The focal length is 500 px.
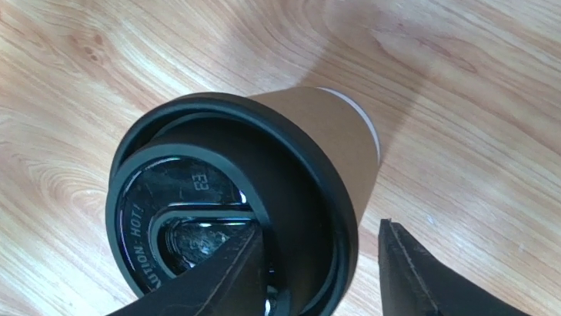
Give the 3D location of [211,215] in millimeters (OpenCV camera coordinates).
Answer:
(-20, 17, 146)

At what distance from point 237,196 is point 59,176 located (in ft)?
0.772

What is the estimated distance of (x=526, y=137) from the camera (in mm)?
198

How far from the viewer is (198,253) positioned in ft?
0.511

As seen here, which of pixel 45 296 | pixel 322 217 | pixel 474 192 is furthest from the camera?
pixel 45 296

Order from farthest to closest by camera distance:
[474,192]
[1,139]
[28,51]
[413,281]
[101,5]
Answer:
[1,139] → [28,51] → [101,5] → [474,192] → [413,281]

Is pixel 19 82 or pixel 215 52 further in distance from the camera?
pixel 19 82

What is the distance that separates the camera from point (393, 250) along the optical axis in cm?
11.3

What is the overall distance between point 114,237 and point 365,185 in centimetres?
9.3

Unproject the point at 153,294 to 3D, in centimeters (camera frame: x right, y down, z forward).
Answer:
(-2.3, 2.5, 9.2)

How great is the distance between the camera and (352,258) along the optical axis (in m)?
0.148

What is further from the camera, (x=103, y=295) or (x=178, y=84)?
(x=103, y=295)

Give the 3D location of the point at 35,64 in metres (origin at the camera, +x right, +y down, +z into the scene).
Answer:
(-0.148, -0.056, 0.315)

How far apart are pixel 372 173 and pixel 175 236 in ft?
0.309

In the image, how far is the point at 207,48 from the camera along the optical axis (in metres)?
0.256

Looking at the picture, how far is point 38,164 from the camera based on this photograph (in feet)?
1.123

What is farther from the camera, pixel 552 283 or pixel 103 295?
pixel 103 295

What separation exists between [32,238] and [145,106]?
0.521ft

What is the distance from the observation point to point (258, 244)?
126 mm

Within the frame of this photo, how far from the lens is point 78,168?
1.068ft

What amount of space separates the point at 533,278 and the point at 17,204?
13.30 inches

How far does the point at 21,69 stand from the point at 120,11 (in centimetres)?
9.1

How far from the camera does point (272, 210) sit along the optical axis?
5.26 inches
